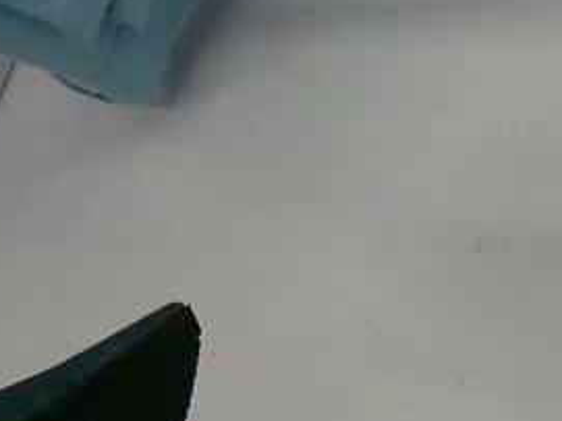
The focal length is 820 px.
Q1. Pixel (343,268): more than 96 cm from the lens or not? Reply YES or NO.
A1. NO

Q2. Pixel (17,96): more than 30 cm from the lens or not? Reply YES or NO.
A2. YES

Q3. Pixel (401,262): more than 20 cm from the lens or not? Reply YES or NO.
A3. YES

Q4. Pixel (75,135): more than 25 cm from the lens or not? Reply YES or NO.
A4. YES

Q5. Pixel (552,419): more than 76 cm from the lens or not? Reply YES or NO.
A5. NO

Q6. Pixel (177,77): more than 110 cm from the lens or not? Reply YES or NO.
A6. NO

